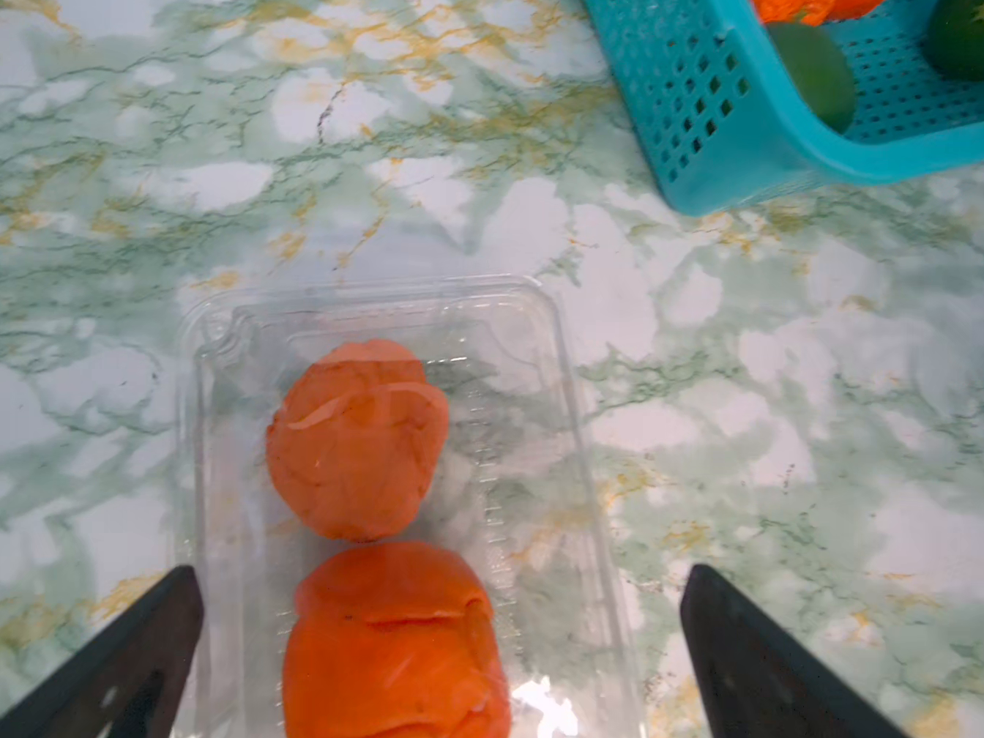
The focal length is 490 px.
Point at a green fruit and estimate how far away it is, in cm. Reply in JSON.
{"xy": [815, 63], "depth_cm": 23.2}
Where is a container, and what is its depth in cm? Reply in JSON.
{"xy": [508, 509], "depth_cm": 21.9}
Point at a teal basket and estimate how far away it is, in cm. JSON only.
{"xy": [738, 146], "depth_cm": 20.7}
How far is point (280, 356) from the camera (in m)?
0.22
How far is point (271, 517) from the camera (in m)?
0.20
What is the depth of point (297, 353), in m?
0.22
